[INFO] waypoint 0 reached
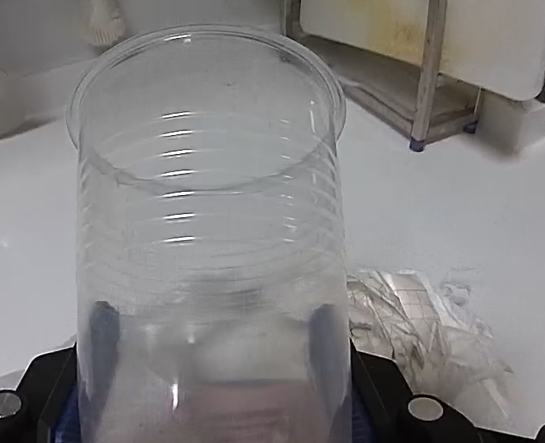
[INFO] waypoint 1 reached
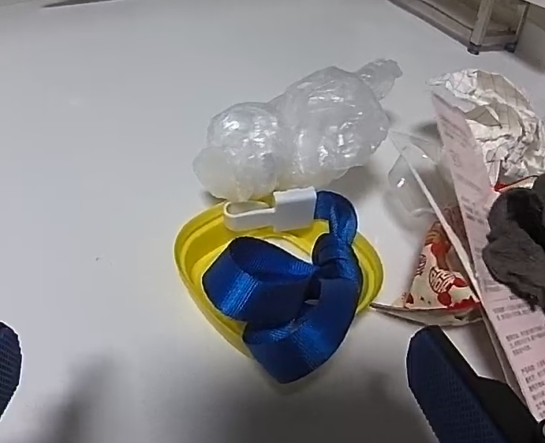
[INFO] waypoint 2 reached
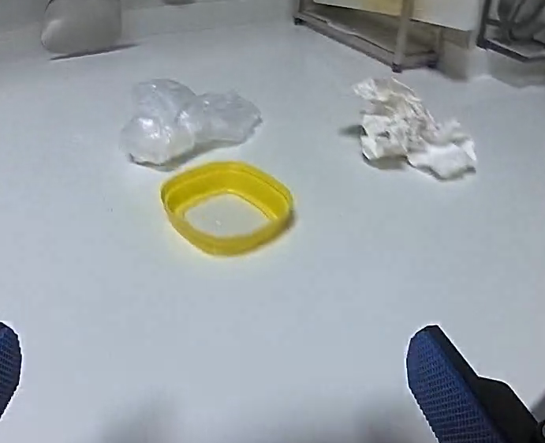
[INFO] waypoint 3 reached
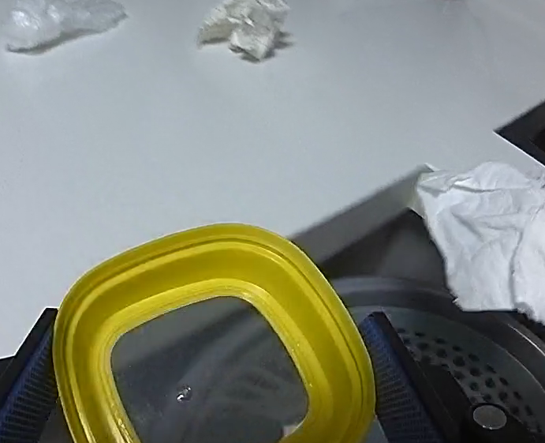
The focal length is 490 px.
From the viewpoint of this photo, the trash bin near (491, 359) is 11.9 in away.
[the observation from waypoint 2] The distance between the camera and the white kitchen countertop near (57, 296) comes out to 9.2 in.
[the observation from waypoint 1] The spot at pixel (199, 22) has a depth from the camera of 15.1 in.
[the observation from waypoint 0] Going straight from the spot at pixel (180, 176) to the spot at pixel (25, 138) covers 14.2 in.
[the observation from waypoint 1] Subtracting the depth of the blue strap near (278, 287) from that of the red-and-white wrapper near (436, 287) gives 1.4 in.
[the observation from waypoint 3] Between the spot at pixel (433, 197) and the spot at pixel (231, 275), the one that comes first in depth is the spot at pixel (231, 275).
